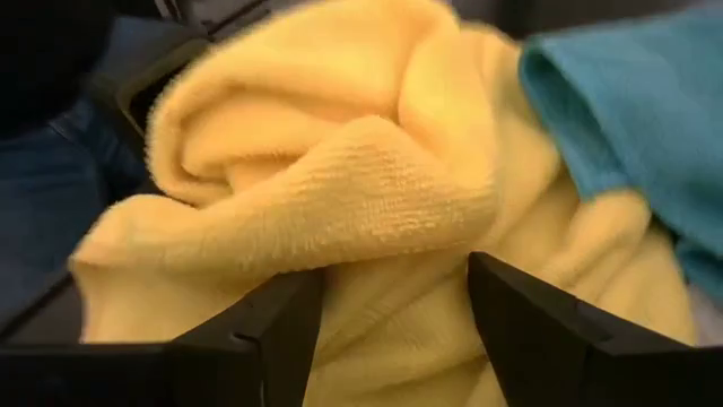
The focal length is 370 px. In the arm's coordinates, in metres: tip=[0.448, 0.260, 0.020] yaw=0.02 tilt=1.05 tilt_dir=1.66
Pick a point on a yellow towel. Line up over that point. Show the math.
Yellow towel: at (353, 154)
Spot straight below the gripper: (401, 268)
Error right in the image ≈ -0.009 m
Error up in the image ≈ 0.007 m
Image right, in the arm's axes = (cos(yaw), sin(yaw)) = (cos(0.02), sin(0.02)) = (1.000, 0.020)
Image up, in the arm's axes = (-sin(yaw), cos(yaw)) = (-0.020, 1.000)
Move = error right × image right + error up × image up = -0.009 × (1.000, 0.020) + 0.007 × (-0.020, 1.000) = (-0.009, 0.007) m
New position = tip + move = (0.448, 0.260) + (-0.009, 0.007) = (0.439, 0.267) m
Distance to move = √((-0.009)² + 0.007²) = 0.011 m
Lined up to begin with (within 0.02 m)? 0.011 < 0.02, so yes
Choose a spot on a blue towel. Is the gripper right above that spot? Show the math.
Blue towel: at (621, 79)
Spot straight below the gripper: (401, 268)
Error right in the image ≈ 0.070 m
Error up in the image ≈ 0.044 m
Image right, in the arm's axes = (cos(yaw), sin(yaw)) = (cos(0.02), sin(0.02)) = (1.000, 0.020)
Image up, in the arm's axes = (-sin(yaw), cos(yaw)) = (-0.020, 1.000)
Move = error right × image right + error up × image up = 0.070 × (1.000, 0.020) + 0.044 × (-0.020, 1.000) = (0.069, 0.045) m
New position = tip + move = (0.448, 0.260) + (0.069, 0.045) = (0.517, 0.305) m
Distance to move = √(0.069² + 0.045²) = 0.082 m
Lined up (within 0.02 m)? 0.082 ≥ 0.02, so no
